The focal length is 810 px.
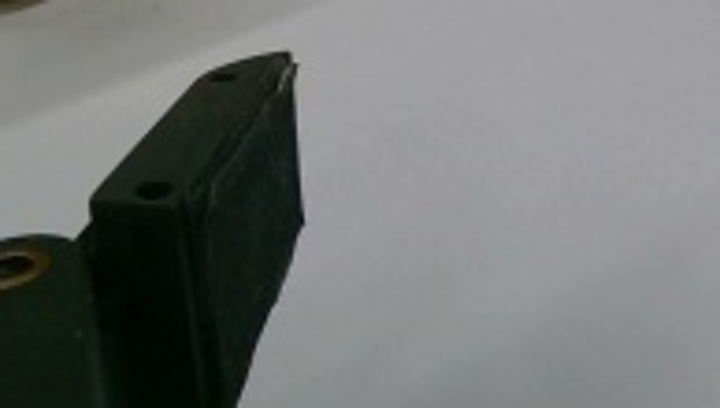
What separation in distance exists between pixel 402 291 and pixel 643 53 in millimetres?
110

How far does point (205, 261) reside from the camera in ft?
0.256

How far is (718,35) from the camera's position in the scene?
0.772 ft

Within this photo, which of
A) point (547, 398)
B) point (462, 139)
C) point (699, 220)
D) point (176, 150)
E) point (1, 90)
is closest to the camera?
point (176, 150)

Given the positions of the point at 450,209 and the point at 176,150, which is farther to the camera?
the point at 450,209

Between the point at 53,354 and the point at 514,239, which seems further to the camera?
the point at 514,239

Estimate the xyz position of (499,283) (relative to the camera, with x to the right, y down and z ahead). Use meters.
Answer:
(0.032, 0.018, 0.186)

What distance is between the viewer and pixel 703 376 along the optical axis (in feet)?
0.548

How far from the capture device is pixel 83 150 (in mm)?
223

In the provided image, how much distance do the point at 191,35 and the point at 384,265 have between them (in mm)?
104

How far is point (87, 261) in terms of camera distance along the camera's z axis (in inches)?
3.07

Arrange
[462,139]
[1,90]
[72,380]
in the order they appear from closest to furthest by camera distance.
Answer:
[72,380] < [462,139] < [1,90]

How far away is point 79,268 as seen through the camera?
0.076 metres

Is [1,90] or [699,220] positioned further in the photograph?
[1,90]

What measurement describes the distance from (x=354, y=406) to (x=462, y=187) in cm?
6.2

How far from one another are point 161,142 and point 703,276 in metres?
0.141

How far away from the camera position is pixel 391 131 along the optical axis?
0.219 m

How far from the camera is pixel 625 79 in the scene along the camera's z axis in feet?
0.742

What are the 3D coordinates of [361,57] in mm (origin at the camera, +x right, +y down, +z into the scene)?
(1, -44, 239)

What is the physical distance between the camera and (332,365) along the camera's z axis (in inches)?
6.97

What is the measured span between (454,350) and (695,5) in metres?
0.148

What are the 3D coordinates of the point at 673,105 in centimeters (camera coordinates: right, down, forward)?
(8.9, -2.7, 21.8)
